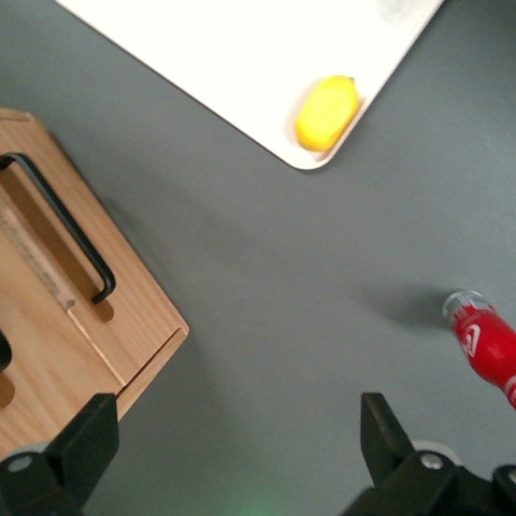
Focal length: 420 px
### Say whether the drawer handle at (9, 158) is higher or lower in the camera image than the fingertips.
Higher.

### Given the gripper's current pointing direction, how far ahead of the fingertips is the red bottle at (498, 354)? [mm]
Approx. 207 mm.

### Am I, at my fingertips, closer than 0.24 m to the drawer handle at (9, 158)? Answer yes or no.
No.

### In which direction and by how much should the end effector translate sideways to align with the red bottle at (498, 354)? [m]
0.220 m right.

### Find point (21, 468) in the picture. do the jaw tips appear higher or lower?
Higher.

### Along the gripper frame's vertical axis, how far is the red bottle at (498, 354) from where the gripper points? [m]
0.059 m down.

